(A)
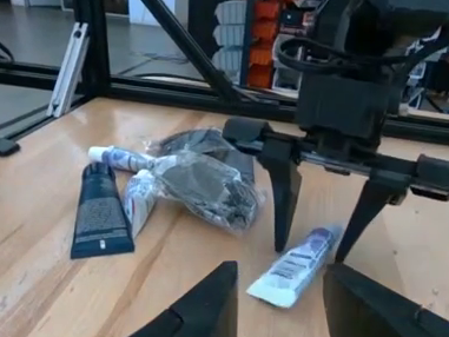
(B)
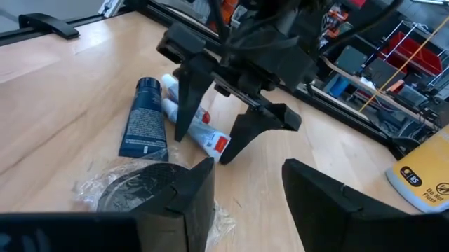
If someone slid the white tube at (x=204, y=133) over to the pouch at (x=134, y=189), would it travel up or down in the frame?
down

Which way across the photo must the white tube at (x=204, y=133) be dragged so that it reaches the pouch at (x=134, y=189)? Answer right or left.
left

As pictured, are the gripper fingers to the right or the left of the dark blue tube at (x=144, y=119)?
right

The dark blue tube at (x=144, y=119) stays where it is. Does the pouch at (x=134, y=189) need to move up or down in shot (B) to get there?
up

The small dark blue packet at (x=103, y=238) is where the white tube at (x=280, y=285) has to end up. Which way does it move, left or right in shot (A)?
left

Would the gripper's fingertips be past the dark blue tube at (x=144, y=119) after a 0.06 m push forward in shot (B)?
no

